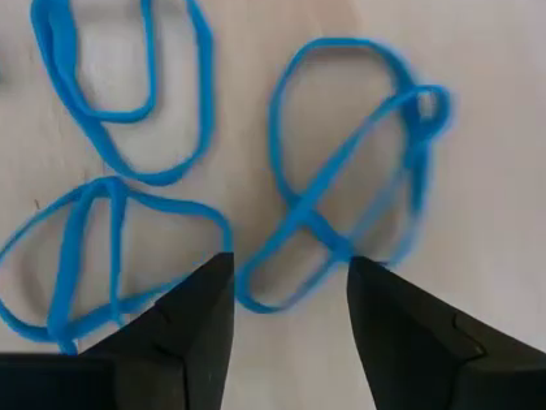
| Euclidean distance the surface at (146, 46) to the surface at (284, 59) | 4 cm |
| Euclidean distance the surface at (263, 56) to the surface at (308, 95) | 2 cm |
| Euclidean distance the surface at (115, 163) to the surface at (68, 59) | 3 cm |
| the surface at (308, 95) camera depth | 13 cm |
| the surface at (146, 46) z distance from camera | 12 cm |
